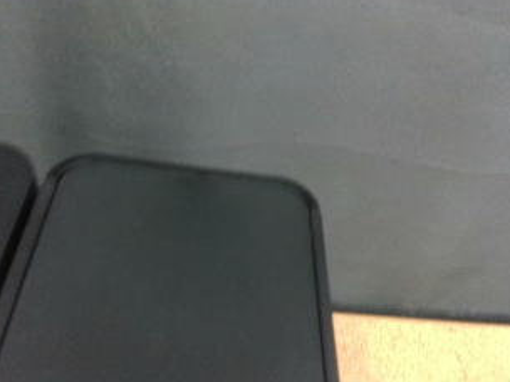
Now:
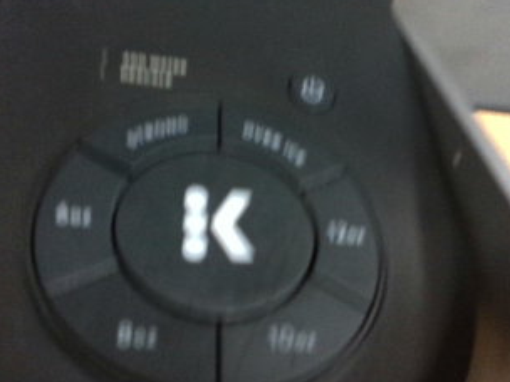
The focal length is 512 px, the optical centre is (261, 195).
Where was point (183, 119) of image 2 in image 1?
out of view
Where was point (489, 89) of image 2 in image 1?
[488, 303]
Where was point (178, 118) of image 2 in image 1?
out of view
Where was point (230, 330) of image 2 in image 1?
out of view
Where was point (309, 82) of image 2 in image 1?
out of view
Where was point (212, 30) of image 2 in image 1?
out of view
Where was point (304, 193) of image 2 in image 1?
out of view
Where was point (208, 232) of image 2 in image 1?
out of view
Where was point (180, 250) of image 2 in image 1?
out of view
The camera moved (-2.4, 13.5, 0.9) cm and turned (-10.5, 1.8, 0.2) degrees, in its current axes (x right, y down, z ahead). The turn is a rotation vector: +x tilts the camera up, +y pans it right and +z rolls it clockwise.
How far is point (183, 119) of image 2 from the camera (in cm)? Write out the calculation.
Same point in image 1: out of view, so can't triangulate
Depth ≈ 11.3 cm
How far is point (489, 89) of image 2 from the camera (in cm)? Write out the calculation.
Same point in image 1: (488, 303)
Lens distortion: small
With the camera's turn undone = (488, 303) rotated by (10.5, -1.8, -0.2) degrees = (465, 206)
Shift in y = 206 − 89 = 117 px
Pixels from centre = 206 − 195 = 11 px
Depth = (focal length × move down − pixels from centre × move ahead) ÷ shift = (512 × 13.5 − 11 × 0.9) ÷ 117 = (6912 − 9.9) ÷ 117 = 6902.1 ÷ 117 = 59.0 cm
